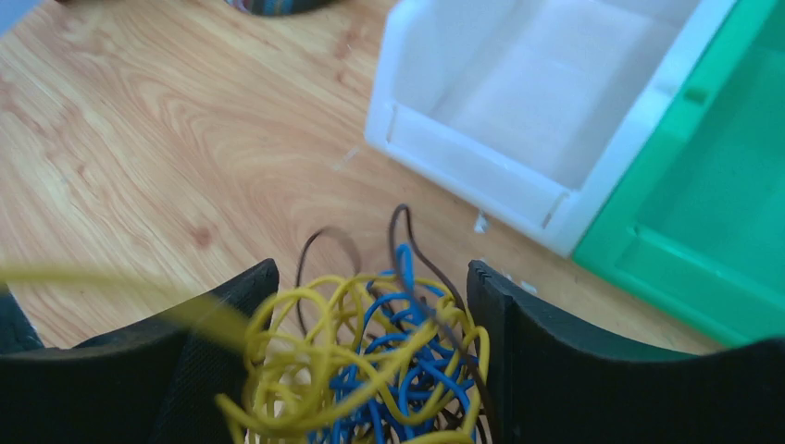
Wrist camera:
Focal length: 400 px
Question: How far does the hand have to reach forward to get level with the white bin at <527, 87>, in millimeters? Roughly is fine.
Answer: 137

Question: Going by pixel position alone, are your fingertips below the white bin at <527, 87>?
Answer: yes

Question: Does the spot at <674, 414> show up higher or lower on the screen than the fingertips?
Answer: lower

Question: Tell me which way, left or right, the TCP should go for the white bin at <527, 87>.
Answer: right

